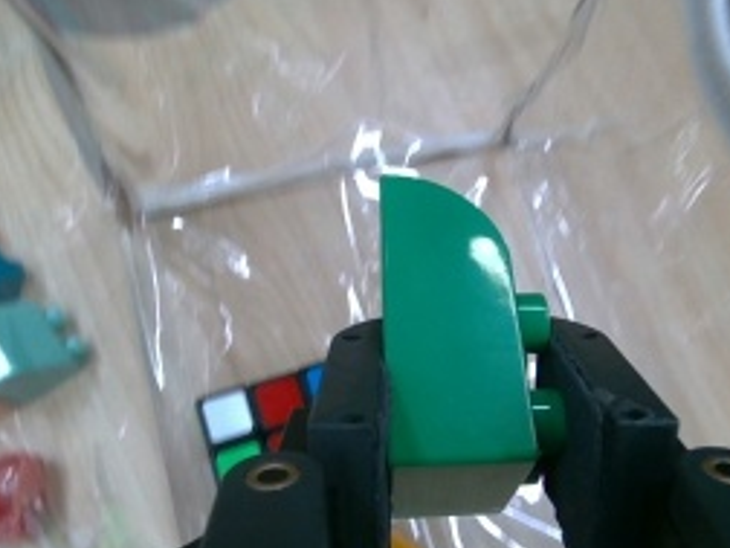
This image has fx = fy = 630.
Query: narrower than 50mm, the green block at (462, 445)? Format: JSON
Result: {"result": true}
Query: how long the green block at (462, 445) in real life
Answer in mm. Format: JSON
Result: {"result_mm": 53}
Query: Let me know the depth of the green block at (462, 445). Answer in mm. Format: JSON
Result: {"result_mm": 84}
